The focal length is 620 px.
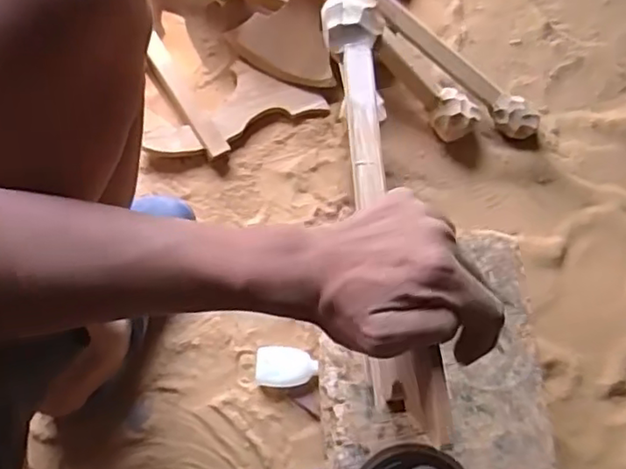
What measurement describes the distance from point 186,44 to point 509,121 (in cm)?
45.5

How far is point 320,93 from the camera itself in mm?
828

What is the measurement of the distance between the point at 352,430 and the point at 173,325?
10.88 inches

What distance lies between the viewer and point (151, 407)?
68.9 cm

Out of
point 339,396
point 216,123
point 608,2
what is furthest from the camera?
point 608,2

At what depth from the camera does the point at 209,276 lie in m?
0.341

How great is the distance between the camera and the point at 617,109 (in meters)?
0.859

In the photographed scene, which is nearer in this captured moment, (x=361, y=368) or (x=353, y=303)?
(x=353, y=303)

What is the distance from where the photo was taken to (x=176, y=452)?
0.680 metres

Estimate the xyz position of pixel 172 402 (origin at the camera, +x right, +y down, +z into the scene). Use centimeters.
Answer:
(-15.6, 18.8, 69.2)

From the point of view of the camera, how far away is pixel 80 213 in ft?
1.101

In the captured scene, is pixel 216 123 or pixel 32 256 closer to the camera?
pixel 32 256

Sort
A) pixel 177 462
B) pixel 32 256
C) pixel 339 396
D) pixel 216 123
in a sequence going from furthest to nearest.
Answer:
pixel 216 123
pixel 177 462
pixel 339 396
pixel 32 256

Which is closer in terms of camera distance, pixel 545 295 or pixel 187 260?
pixel 187 260

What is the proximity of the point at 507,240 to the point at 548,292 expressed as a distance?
19.7 cm

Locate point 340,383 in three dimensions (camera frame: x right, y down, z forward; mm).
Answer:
(25, 136, 564)

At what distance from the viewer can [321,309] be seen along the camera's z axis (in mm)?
348

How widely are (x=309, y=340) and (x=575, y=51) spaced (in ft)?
1.853

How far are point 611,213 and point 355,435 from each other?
489 mm

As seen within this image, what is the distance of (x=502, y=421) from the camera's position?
0.565 metres

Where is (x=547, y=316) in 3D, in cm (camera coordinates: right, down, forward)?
(29.5, 10.3, 77.5)

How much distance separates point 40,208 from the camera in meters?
0.328

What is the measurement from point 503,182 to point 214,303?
0.569m
